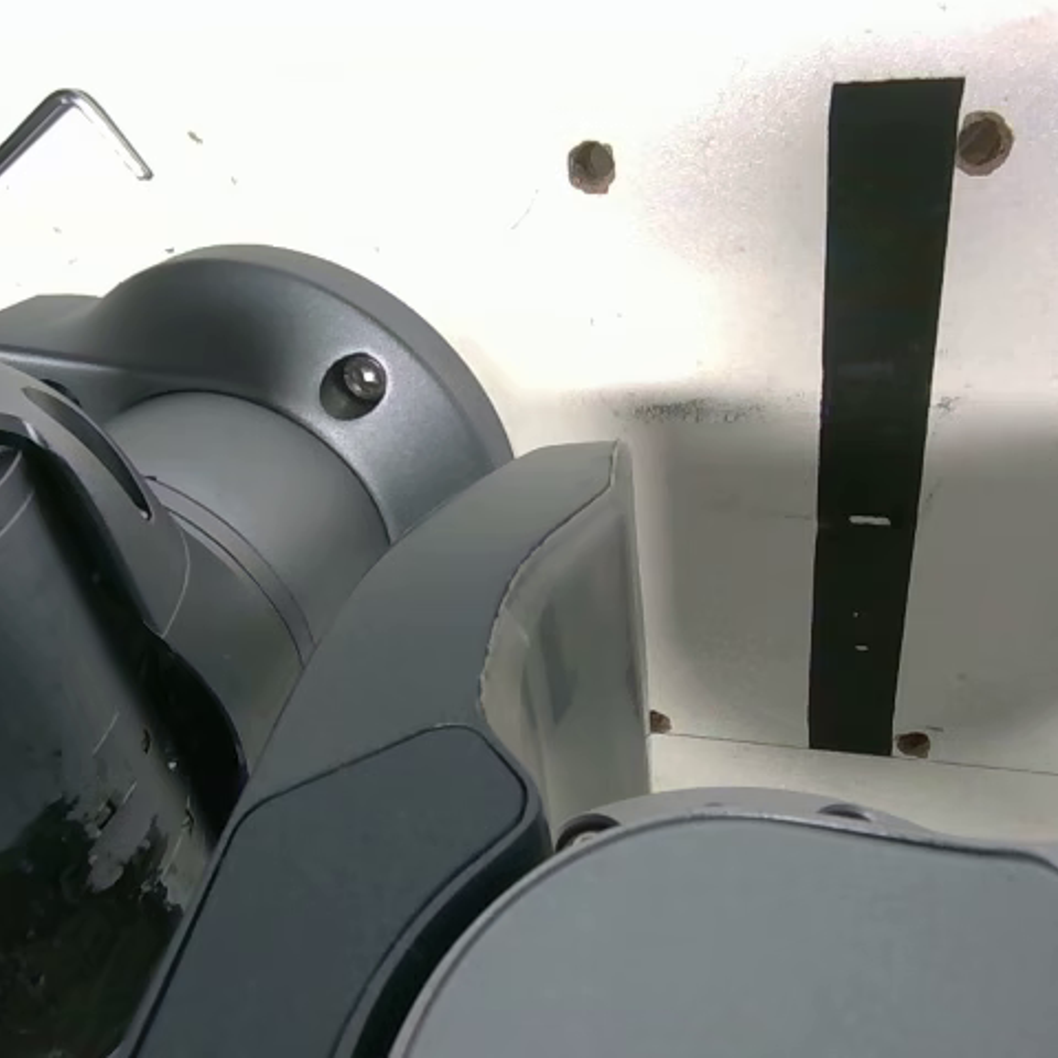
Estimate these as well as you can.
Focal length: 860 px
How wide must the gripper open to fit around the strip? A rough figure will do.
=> about 2 cm
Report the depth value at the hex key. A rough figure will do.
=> about 17 cm
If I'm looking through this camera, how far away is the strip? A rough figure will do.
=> about 16 cm
